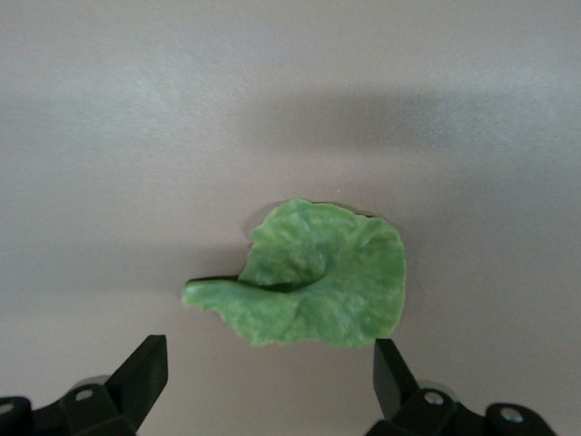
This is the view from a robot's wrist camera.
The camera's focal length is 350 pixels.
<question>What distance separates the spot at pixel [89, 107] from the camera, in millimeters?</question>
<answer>206mm</answer>
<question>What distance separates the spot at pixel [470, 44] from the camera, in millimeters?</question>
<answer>201mm</answer>
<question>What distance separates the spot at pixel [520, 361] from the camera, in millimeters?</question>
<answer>264mm</answer>
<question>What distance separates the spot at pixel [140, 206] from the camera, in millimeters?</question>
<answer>224mm</answer>
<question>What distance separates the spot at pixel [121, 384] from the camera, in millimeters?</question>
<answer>115mm</answer>
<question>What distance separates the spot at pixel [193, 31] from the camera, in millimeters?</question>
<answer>196mm</answer>
